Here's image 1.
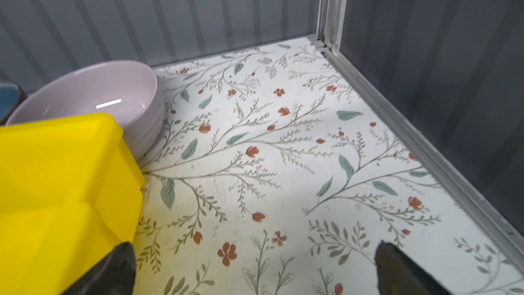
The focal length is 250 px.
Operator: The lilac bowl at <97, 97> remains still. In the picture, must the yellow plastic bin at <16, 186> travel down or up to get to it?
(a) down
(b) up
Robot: b
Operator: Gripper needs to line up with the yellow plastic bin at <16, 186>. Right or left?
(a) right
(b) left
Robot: b
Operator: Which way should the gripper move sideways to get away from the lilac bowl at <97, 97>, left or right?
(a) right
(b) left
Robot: a
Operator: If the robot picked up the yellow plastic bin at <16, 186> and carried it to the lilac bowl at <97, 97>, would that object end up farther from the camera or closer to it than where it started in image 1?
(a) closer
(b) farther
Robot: b
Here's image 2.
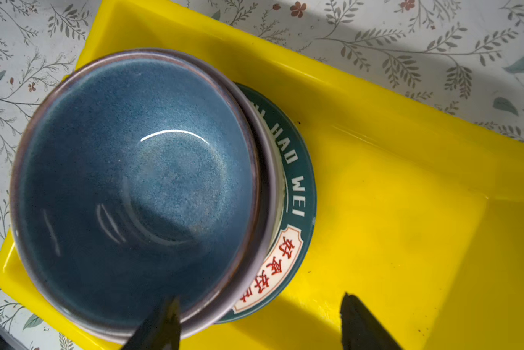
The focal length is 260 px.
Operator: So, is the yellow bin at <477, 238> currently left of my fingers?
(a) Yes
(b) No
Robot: b
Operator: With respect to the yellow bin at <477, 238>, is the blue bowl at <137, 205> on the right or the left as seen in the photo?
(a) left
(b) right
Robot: a
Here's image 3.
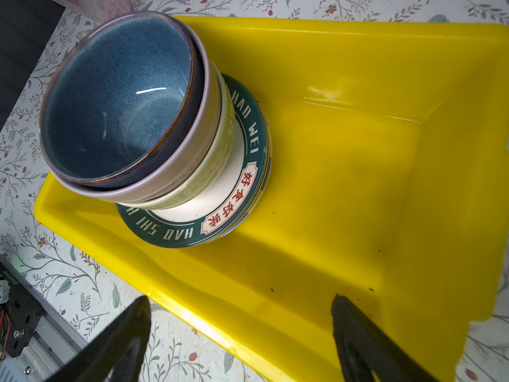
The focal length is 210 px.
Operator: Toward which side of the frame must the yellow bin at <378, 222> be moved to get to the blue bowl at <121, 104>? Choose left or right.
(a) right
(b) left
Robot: b
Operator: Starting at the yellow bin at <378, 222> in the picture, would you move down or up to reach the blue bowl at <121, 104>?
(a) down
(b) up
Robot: b
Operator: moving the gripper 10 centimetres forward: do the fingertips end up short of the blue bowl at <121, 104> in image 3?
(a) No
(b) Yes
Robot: b
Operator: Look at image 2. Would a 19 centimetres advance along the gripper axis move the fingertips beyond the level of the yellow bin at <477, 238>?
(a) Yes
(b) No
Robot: a
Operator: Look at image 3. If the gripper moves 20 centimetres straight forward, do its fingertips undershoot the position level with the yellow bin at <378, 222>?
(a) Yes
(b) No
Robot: b
